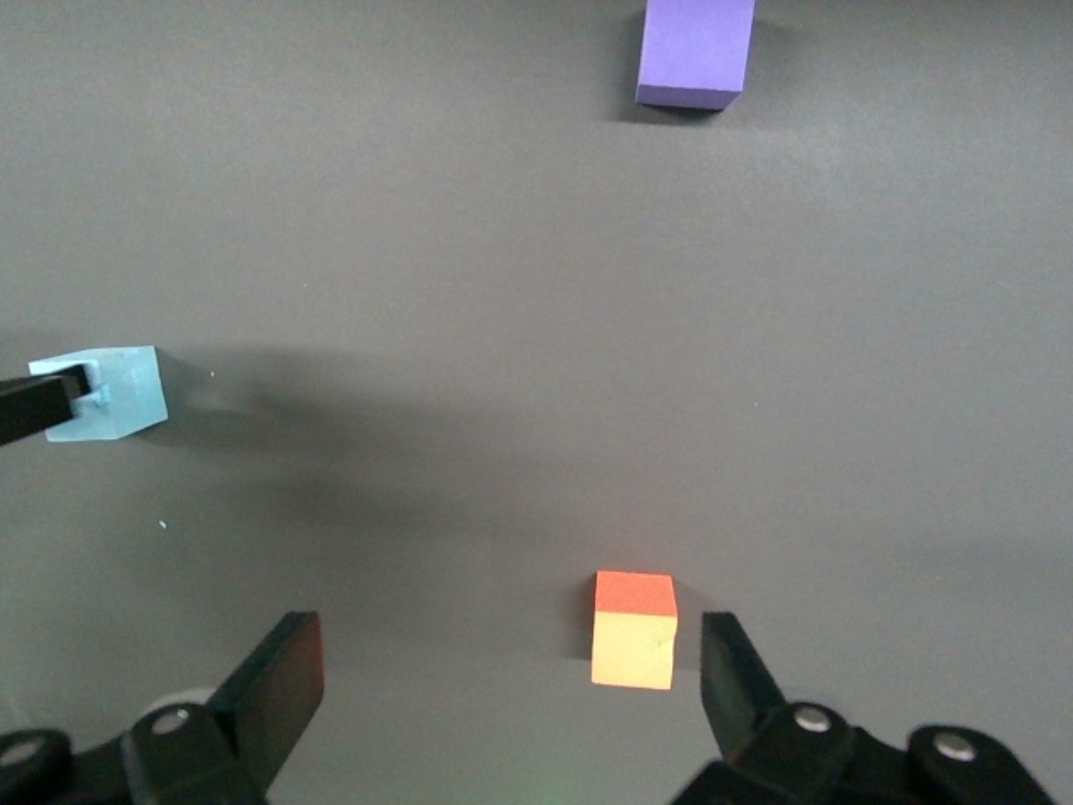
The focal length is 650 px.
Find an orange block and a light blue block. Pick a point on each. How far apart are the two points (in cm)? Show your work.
Orange block: at (634, 628), depth ≈ 46.4 cm
Light blue block: at (124, 403), depth ≈ 49.3 cm
Gap across the image ≈ 41.8 cm
Depth gap = 49.3 - 46.4 = 2.9 cm
Distance = sqrt(gap across the image^2 + depth gap^2) = sqrt(41.8^2 + 2.9^2) = 41.9 cm
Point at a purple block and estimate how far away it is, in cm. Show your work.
Pixel: (694, 49)
Opposite edges: (643, 45), (746, 58)
Span in the image = sqrt((746 - 643)^2 + (58 - 45)^2) = 104 px
Real span ≈ 6.0 cm
Depth = focal length * real span / span in the image = 650 * 6.0 / 104 = 37.5 cm
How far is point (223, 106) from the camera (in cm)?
46.8
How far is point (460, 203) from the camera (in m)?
0.467
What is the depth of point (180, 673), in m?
0.599
